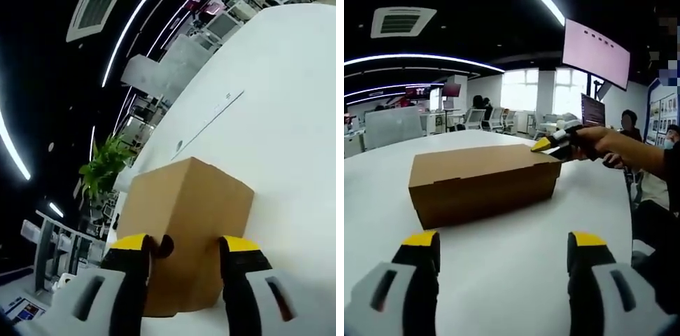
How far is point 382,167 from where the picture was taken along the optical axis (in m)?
0.41

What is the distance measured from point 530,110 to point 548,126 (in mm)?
3201

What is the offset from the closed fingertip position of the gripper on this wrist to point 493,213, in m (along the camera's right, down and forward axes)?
(-0.023, 0.038, 0.154)

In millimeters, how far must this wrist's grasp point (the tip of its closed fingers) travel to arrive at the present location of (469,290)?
107

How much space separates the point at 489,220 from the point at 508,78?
6181 mm

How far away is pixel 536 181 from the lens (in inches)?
11.73

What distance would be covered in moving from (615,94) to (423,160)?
5105 millimetres

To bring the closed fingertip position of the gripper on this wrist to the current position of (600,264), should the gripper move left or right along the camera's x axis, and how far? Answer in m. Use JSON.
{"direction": "right", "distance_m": 0.064}

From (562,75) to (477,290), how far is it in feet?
18.37

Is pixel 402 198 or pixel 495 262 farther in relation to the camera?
pixel 402 198

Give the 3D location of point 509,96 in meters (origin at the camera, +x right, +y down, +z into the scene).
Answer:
(-0.058, -2.817, 5.406)

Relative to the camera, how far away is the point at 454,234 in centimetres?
21.7

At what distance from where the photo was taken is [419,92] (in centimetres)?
256.2

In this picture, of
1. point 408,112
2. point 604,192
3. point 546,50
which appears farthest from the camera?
point 546,50

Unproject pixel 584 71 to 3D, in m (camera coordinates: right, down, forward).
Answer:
(0.480, -0.614, 0.720)

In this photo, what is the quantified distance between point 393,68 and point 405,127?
183.39 inches

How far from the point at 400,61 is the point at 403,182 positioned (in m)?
4.96

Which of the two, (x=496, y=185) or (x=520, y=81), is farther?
(x=520, y=81)

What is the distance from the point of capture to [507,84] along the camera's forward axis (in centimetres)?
529.5

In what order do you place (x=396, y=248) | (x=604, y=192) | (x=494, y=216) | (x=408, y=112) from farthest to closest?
1. (x=408, y=112)
2. (x=604, y=192)
3. (x=494, y=216)
4. (x=396, y=248)

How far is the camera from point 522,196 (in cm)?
29.8

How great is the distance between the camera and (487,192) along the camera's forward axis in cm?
24.6

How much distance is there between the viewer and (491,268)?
6.57 inches

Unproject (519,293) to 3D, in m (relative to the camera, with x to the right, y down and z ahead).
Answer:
(0.014, 0.155, 0.134)

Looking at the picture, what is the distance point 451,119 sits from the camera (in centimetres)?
381.9

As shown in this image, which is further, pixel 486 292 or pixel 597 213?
pixel 597 213

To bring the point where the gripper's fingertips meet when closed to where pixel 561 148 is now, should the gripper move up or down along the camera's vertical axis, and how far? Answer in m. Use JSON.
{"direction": "up", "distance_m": 0.102}
